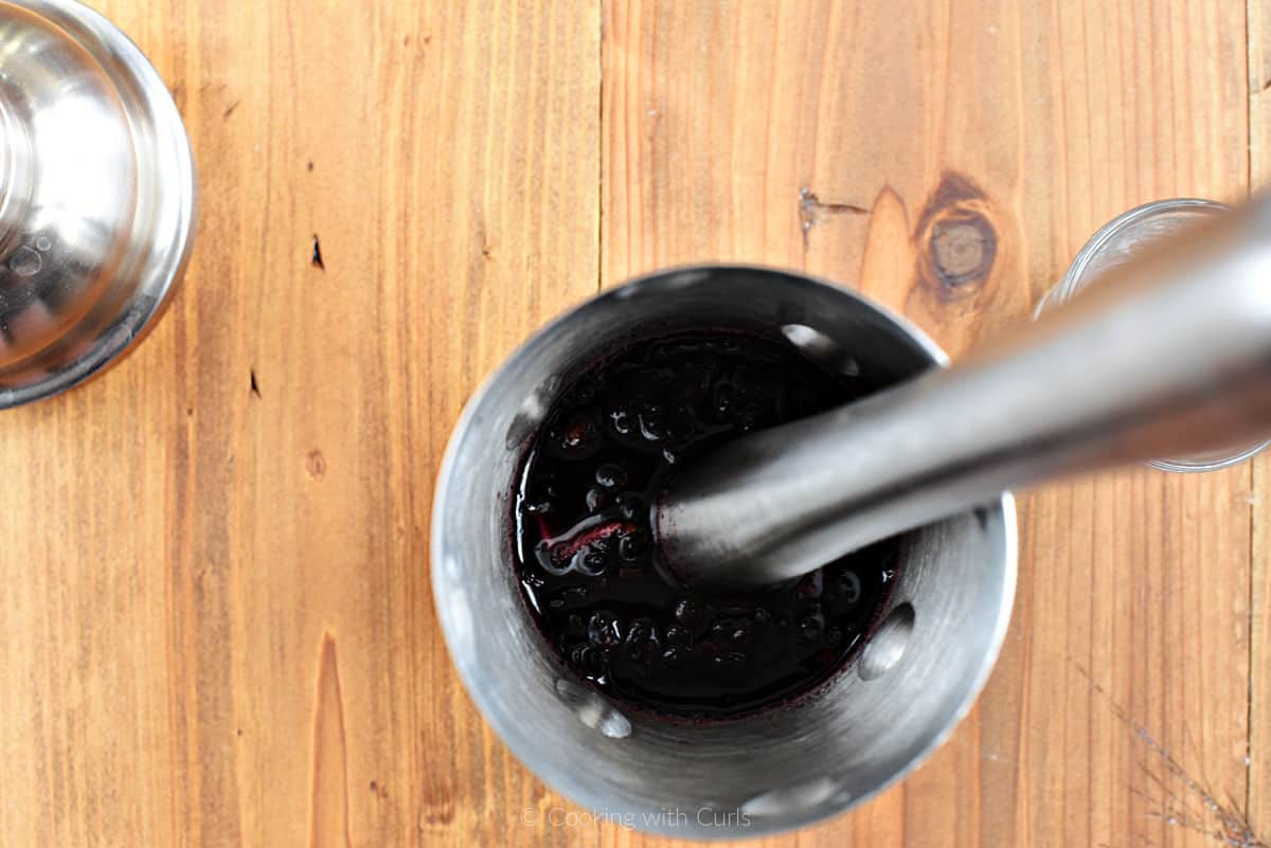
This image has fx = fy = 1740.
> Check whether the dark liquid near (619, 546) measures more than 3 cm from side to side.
yep
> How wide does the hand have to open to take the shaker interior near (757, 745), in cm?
9 cm
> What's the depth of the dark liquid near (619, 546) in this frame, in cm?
30 cm
